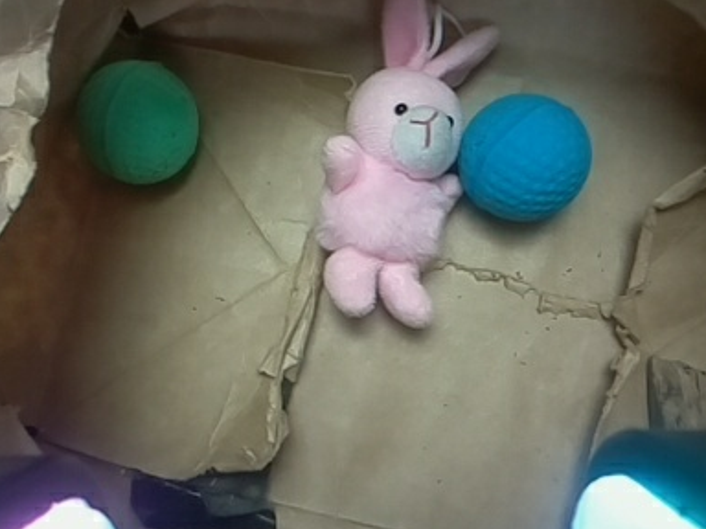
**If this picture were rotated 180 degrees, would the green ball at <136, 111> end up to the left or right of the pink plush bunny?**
right

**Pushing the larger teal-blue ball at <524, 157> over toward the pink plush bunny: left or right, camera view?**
left

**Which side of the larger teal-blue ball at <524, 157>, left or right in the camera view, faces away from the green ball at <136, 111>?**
right

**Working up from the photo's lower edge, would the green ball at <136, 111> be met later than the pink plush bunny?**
yes

